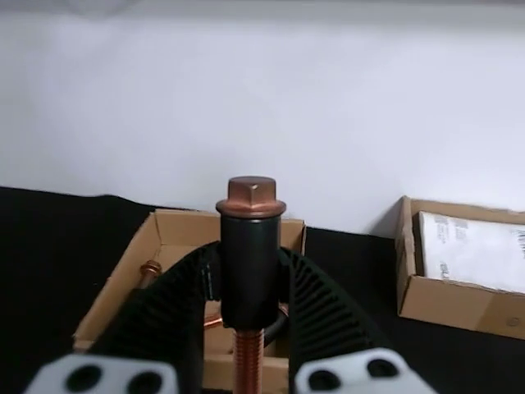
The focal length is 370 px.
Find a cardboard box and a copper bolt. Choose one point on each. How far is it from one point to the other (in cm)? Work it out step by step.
Cardboard box: pixel (463, 305), depth: about 29.1 cm
Copper bolt: pixel (150, 270), depth: about 34.4 cm
Difference in the image plane: about 26.0 cm
Depth difference = 34.4 - 29.1 = 5.3 cm
Distance = sqrt(difference in the image plane^2 + depth difference^2) = sqrt(26.0^2 + 5.3^2) = 26.5 cm
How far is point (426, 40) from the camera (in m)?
0.290
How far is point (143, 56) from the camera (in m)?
0.349
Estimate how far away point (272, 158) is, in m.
0.381
